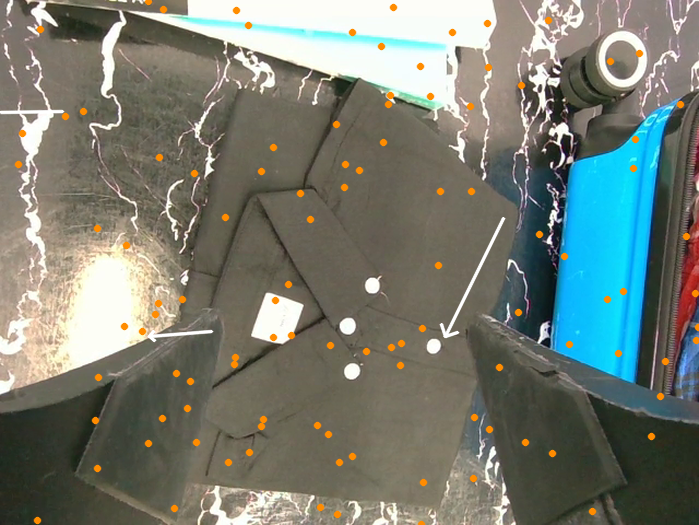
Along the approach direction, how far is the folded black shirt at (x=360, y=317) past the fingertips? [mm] approx. 93 mm
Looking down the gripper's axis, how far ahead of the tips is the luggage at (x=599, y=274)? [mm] approx. 141 mm
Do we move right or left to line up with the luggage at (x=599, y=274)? right
